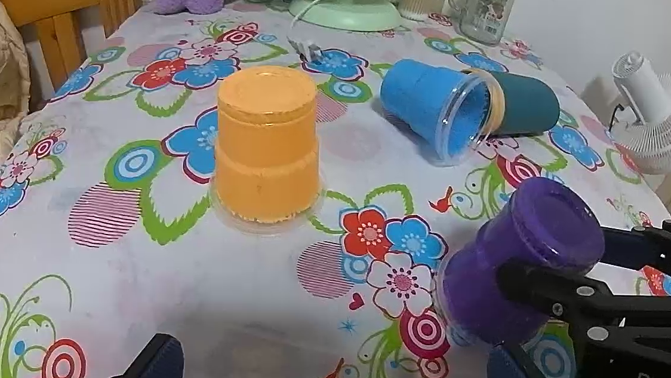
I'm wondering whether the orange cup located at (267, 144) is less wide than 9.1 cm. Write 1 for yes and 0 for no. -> 1
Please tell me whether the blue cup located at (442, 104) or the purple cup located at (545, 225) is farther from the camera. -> The blue cup.
